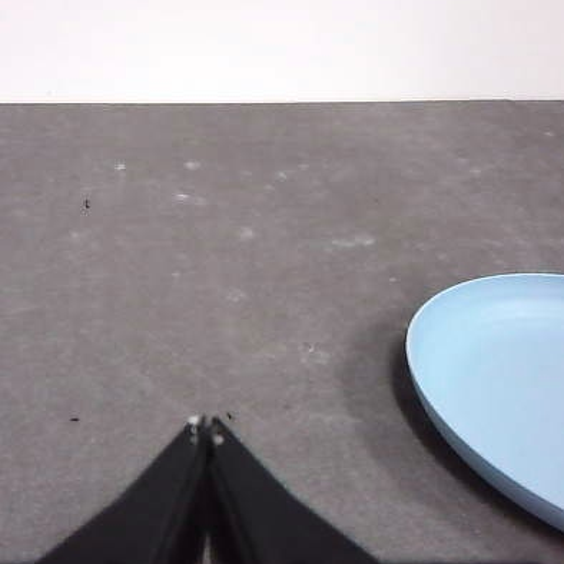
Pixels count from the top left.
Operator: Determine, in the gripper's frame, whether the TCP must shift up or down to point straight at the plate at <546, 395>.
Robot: You'd move down.
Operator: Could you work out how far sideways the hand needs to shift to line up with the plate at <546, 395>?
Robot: Looks like 0.168 m to the right.
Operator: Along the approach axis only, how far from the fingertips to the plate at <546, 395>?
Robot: Roughly 0.173 m ahead of the tips.
